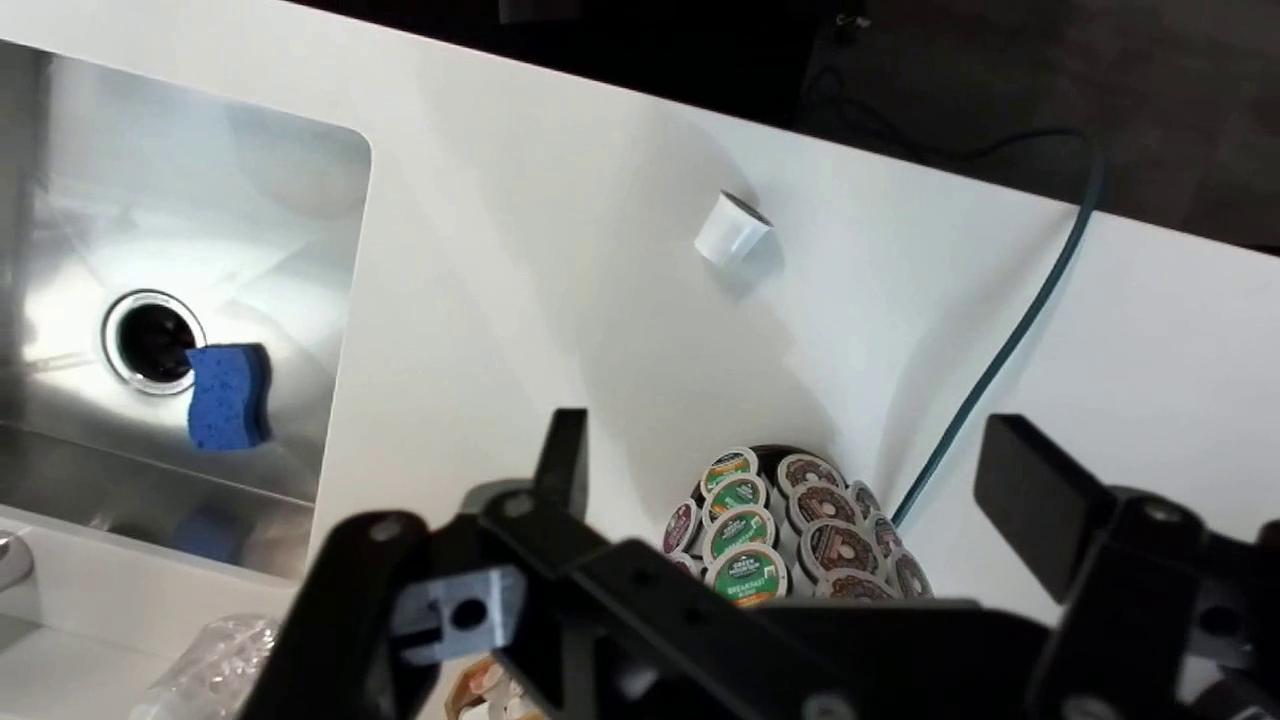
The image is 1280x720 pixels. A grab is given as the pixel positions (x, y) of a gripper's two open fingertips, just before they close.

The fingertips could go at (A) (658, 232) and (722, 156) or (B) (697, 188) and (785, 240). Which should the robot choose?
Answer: B

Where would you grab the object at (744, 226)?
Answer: [[695, 211], [760, 256]]

